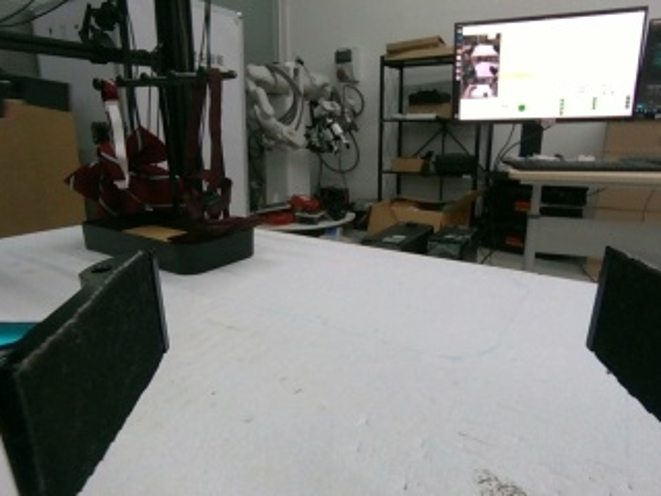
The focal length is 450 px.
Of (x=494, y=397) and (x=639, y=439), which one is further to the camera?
(x=494, y=397)

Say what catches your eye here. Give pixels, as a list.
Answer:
- rack (168, 156)

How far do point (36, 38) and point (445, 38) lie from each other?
2642mm

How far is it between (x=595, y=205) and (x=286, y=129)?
1863 millimetres

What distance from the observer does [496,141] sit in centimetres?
308.9

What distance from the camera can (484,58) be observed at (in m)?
1.626

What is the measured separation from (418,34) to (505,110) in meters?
1.782

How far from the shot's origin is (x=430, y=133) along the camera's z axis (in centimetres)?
337.3

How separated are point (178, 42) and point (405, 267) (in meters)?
1.139

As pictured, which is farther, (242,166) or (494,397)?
(242,166)

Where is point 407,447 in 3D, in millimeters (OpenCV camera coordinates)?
(34, 88, 198)

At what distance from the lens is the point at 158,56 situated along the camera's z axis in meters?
1.365

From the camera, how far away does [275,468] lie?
0.612 ft

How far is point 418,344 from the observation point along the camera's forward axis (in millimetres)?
293

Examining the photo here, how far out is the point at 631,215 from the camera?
7.327 ft

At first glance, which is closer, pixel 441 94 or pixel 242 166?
pixel 242 166

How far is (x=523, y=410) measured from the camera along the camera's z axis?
224 mm

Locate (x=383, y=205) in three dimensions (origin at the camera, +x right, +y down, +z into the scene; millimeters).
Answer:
(338, -273, 2894)
